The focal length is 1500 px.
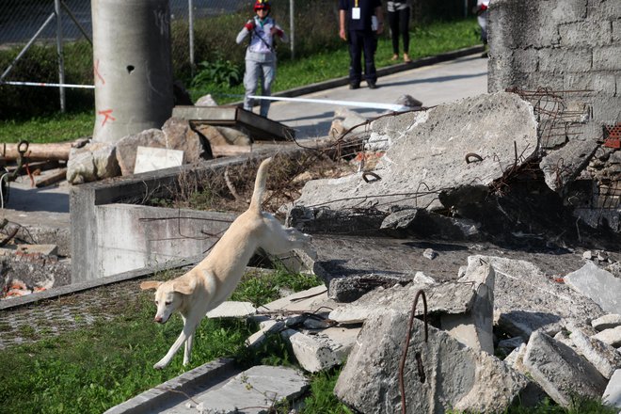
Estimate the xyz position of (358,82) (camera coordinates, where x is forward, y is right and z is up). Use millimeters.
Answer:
(28823, 930, 2392)

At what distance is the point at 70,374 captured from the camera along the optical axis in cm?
886

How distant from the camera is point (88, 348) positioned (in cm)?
958

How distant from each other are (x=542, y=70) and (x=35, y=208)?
6.73 m

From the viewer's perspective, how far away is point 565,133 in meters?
14.8

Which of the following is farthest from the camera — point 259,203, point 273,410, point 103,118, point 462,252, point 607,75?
point 103,118

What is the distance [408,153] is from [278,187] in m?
1.79

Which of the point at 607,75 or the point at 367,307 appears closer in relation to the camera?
the point at 367,307

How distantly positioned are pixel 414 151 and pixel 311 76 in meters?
17.4

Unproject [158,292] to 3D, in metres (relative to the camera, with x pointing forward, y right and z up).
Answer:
(8.62, -0.87, -0.49)

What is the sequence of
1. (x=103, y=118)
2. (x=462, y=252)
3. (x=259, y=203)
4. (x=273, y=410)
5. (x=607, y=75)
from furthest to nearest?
(x=103, y=118), (x=607, y=75), (x=462, y=252), (x=259, y=203), (x=273, y=410)

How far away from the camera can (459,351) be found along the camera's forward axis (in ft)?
26.3

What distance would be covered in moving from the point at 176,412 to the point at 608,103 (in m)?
7.76

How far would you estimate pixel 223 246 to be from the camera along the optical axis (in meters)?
9.49

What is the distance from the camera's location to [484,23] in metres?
31.0

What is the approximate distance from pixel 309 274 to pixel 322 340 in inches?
102

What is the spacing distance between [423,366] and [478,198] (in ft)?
14.1

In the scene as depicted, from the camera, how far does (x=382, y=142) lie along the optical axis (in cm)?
1433

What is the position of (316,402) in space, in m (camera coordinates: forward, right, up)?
(8.21, 0.03, -1.07)

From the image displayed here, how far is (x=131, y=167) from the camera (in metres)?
17.8

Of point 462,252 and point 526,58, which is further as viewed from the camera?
point 526,58

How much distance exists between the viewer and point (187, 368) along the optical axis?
8.82 metres

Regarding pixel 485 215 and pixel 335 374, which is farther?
pixel 485 215
